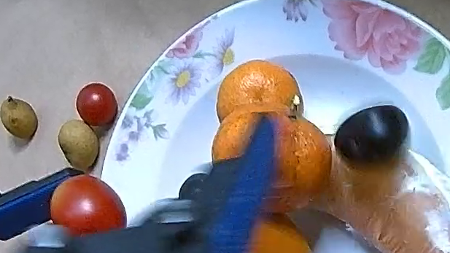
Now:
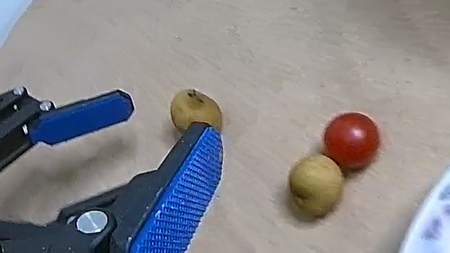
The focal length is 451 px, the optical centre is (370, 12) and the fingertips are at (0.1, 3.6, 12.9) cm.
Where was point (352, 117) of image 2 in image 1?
[92, 86]
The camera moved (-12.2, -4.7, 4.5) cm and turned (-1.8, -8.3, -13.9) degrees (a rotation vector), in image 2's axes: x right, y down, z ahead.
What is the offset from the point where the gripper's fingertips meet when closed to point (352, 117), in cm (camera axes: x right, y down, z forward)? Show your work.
Match in image 1: (92, 86)
Lens distortion: too large to triangulate
Estimated depth ≈ 19.5 cm
Right of the camera = (x - centre x) × depth / focal length = (352 - 370) × 19.5 / 451 = -0.8 cm
Down from the camera = (y - centre y) × depth / focal length = (117 - 12) × 19.5 / 451 = 4.5 cm
From the fingertips = (right, down, depth) - fingertips = (-0.8, 4.5, 19.5) - (0.1, 3.6, 12.9) = (-0.9, 0.9, 6.6) cm
If I closed now, would that point be between the fingertips? no
